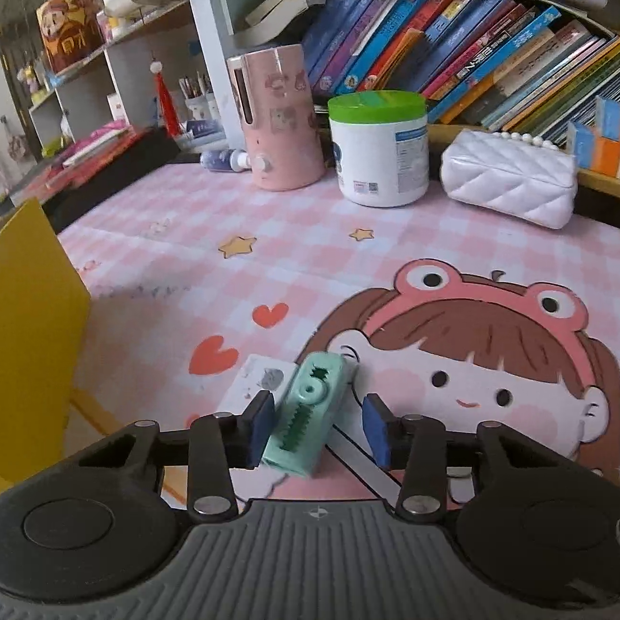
If this image were mirrored top-to-bottom, would the white quilted purse then be to the right or left of the mint-green correction tape? Answer in JSON.
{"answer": "right"}
If the length of the mint-green correction tape is found by multiplying the length of the pink cylinder container at <281, 119> by some factor, would a factor bigger than 1 be wrong? Answer in JSON.
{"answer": "yes"}
If the small bottle at <224, 160> were pushed toward the right edge of the photo, would it get horizontally farther from the white quilted purse? Answer in JSON.
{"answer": "no"}
If the mint-green correction tape were used as a stand-in for the size of the pink cylinder container at <281, 119>, would that overestimate or underestimate the size of the pink cylinder container at <281, 119>? Answer in JSON.
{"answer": "underestimate"}
